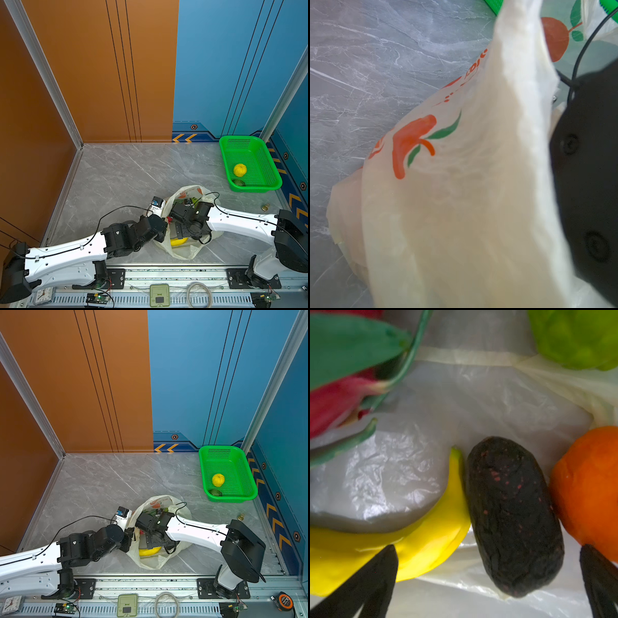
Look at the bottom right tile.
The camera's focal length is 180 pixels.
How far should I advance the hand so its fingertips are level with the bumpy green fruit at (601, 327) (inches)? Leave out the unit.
0.8
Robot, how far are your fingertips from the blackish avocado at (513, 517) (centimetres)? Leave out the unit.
2.2
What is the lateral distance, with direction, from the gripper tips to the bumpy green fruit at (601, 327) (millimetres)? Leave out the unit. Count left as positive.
-45
